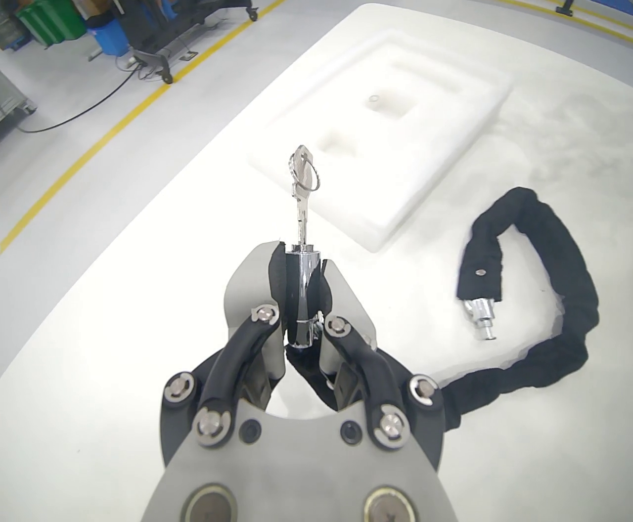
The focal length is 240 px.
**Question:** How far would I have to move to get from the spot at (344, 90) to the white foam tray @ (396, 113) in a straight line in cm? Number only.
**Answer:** 7.3

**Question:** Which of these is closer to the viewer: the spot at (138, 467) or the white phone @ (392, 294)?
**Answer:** not visible

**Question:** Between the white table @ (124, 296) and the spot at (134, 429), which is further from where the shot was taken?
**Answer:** white table @ (124, 296)

